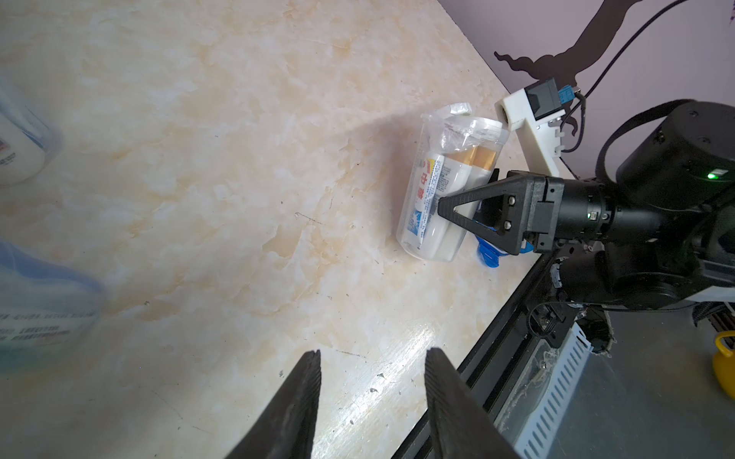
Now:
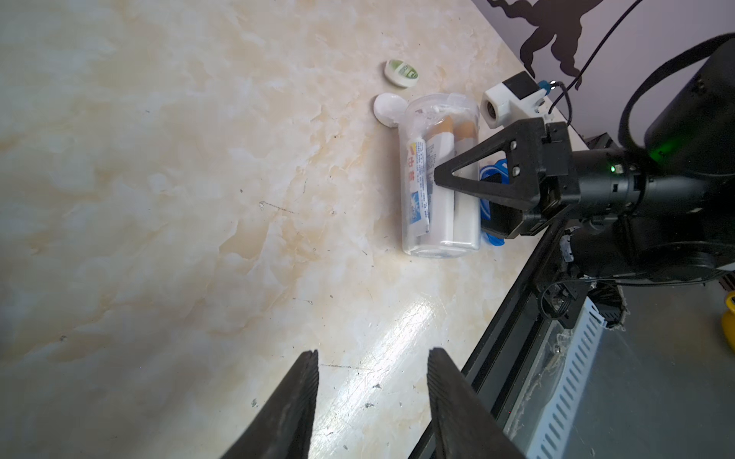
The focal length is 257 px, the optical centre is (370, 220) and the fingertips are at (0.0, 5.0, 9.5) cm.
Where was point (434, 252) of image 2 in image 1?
[436, 267]
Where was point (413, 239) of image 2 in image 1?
[418, 252]
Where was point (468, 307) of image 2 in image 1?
[463, 318]
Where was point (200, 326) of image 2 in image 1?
[244, 307]
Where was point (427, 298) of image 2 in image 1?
[428, 306]
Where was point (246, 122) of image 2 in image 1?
[288, 148]
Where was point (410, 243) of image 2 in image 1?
[415, 257]
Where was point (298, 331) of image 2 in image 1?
[318, 320]
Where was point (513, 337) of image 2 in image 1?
[503, 349]
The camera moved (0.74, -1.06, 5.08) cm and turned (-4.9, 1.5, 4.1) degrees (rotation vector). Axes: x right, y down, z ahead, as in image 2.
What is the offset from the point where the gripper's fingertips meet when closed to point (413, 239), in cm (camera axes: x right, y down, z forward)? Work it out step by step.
In image 1: (418, 252)
Lens distortion: small, but non-square pixels can throw off triangulation
Estimated depth ≈ 23.4 cm
Right of the camera ≈ 4.0 cm
Down from the camera ≈ 1.6 cm
From the fingertips = (right, down, depth) − fingertips = (4.0, 1.6, 23.4) − (0.0, 5.0, 9.5) = (4.0, -3.4, 13.9) cm
Between the fingers? no
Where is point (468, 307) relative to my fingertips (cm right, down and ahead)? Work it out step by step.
In image 1: (463, 318)
Lens distortion: small
Without the rotation = (463, 318) rotated by (4.9, -1.5, -4.1) degrees = (459, 286)
Parallax in y = 286 − 307 = -21 px
Pixels from centre = 286 − 220 = 66 px
Depth = (focal length × move down − pixels from centre × move ahead) ÷ parallax = (257 × (-1.06) − 66 × 5.08) ÷ (-21) = (-272.42 − 335.28) ÷ (-21) = -607.7 ÷ (-21) = 28.9 cm
Right of the camera ≈ 11.0 cm
Down from the camera ≈ 9.2 cm
From the fingertips = (right, down, depth) − fingertips = (11.0, 9.2, 28.9) − (0.0, 5.0, 9.5) = (11.0, 4.2, 19.4) cm
Between the fingers? no
